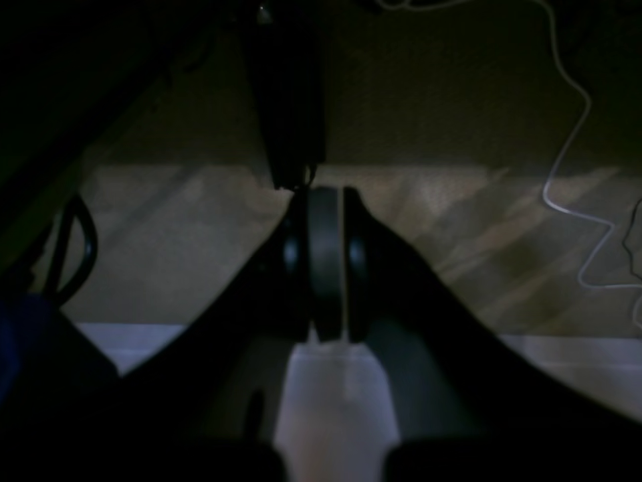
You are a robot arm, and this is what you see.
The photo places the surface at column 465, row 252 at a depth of 28.9 in.
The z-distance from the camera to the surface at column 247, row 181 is 25.9 in.
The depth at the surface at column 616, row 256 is 28.0 in.
